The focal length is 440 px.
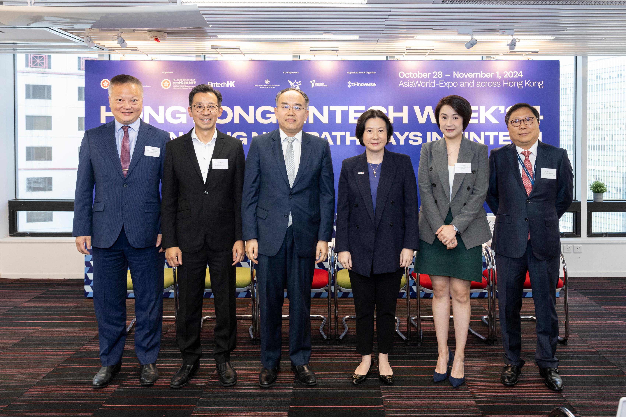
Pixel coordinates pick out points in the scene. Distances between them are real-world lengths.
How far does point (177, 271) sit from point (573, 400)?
2652 mm

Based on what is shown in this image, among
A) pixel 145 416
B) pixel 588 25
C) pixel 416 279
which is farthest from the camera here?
pixel 588 25

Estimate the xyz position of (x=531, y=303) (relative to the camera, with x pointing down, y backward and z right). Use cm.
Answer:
(109, -499, 249)

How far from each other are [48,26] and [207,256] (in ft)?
9.74

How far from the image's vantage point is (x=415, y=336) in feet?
12.7

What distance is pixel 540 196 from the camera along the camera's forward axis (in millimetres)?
2857

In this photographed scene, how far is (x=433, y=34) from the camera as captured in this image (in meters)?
4.85

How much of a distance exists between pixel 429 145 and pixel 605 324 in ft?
9.31

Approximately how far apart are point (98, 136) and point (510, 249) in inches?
111

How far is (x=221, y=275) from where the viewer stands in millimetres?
2877

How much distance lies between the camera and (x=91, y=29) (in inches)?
180

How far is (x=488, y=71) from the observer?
5.09 meters

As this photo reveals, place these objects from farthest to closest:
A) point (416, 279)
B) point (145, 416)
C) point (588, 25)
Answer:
point (588, 25) > point (416, 279) > point (145, 416)

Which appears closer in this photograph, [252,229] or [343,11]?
[252,229]

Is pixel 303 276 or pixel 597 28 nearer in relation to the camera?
pixel 303 276

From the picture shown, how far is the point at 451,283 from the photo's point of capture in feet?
9.37

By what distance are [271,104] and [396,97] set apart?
1470 millimetres

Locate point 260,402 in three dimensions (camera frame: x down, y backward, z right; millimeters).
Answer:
(1189, -2688, -320)

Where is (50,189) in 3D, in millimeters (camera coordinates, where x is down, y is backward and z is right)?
(-268, -6156, -3686)

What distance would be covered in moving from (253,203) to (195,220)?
1.27 feet

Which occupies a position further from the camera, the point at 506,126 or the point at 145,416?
the point at 506,126

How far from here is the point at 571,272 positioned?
5949mm

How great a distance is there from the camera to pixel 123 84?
2.87 meters
